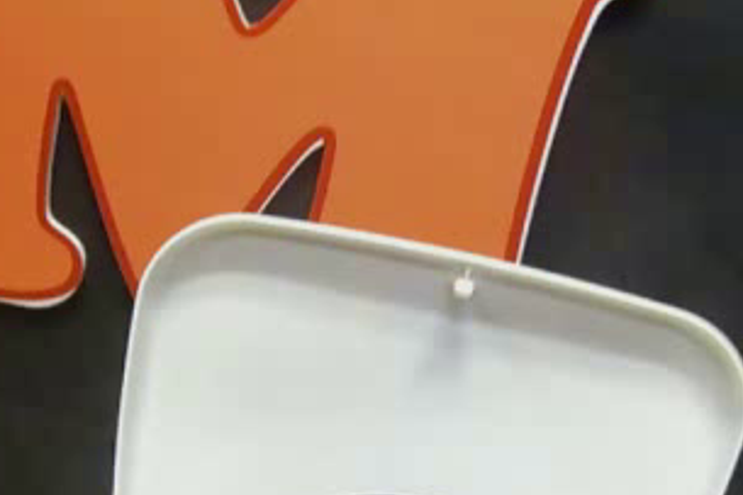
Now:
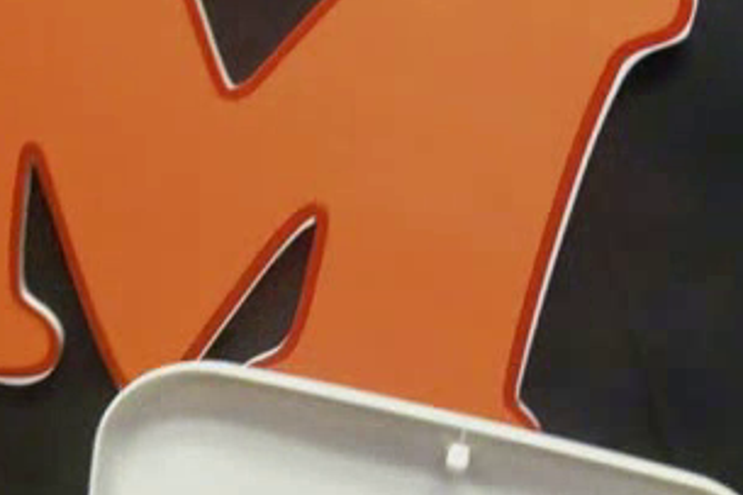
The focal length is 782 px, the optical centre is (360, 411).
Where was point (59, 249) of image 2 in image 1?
[85, 175]
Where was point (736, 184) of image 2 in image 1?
[703, 111]
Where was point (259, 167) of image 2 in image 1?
[273, 95]
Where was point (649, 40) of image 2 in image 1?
out of view
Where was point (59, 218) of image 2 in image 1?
[86, 146]
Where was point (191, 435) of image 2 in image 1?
[218, 288]
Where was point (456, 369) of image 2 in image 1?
hidden
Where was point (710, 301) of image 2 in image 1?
[684, 217]
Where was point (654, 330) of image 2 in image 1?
[634, 244]
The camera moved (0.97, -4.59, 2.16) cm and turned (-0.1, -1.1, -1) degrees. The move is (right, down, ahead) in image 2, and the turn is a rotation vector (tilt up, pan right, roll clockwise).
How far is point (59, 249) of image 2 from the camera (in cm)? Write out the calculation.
Same point in image 1: (85, 175)
Lens distortion: too large to triangulate
Depth ≈ 30.5 cm
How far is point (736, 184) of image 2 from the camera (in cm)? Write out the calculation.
Same point in image 1: (703, 111)
Lens distortion: too large to triangulate
Depth ≈ 27.4 cm
